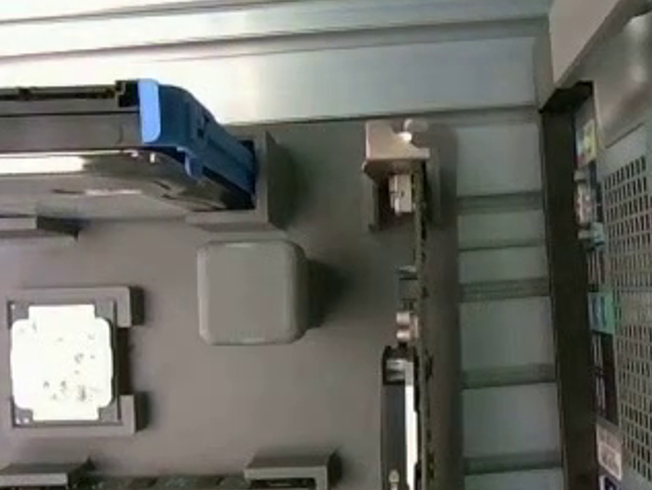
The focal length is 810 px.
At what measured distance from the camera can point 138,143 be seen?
0.22 meters

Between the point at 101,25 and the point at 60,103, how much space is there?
17.8 cm

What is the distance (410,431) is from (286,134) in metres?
0.15

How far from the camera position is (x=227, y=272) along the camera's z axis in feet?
0.75

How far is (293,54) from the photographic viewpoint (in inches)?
14.91

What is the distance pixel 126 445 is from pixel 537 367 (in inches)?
7.47

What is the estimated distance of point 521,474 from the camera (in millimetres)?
358

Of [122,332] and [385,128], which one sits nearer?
[385,128]

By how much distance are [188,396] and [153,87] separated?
0.19 meters

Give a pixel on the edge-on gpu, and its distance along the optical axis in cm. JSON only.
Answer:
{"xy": [400, 441], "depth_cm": 28.6}

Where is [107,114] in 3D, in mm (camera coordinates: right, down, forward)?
(-57, -34, 225)

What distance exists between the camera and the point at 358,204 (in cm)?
36.8

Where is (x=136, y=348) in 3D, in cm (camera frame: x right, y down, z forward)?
(-8.4, 4.7, 37.4)

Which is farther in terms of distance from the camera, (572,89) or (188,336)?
(188,336)

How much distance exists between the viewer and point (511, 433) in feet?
1.18

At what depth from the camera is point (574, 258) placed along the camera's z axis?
0.34 meters

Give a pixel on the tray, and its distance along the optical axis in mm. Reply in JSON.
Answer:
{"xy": [177, 398], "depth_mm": 371}

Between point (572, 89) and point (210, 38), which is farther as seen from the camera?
point (210, 38)

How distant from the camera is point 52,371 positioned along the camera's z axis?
0.36m
